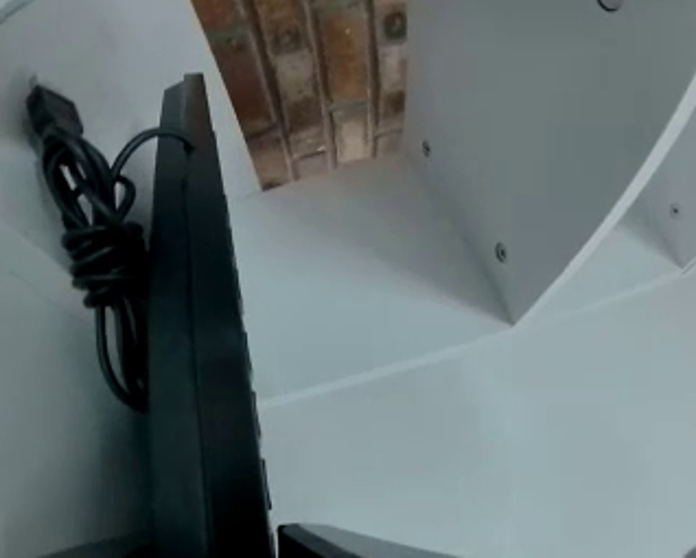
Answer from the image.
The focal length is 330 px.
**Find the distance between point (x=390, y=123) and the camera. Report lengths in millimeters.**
Roughly 460 mm

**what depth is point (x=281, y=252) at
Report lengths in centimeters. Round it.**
Roughly 32 cm

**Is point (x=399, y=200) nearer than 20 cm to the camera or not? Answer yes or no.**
No

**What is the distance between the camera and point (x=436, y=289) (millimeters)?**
Roughly 292 mm

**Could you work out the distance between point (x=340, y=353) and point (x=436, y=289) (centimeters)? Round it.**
Roughly 10 cm

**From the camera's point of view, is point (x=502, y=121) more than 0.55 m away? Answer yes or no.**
No

